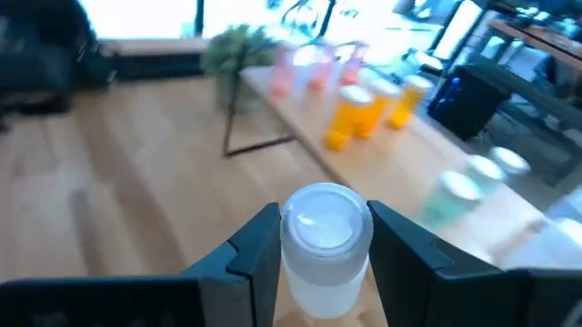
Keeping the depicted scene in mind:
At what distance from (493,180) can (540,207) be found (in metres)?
2.340

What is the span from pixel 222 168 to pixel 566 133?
3365mm

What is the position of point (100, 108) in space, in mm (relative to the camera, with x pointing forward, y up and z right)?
(456, 86, -307)

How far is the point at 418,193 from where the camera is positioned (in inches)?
11.26

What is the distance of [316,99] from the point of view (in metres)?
0.361

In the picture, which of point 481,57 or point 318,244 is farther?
point 481,57

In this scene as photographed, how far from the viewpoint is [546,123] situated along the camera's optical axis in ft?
8.797

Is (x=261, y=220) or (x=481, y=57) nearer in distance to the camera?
(x=261, y=220)

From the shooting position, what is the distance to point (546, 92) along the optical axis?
2.409 meters

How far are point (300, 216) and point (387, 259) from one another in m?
0.029

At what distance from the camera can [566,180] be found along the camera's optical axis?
2360 mm

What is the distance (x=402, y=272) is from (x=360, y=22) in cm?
457.2

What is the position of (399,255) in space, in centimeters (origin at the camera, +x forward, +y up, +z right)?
(7.4, -2.3, 2.6)

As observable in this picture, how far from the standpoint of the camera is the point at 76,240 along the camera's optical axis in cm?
30.7

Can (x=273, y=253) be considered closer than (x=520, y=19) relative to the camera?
Yes

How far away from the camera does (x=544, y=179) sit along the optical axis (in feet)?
7.479

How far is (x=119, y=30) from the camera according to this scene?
0.639 m
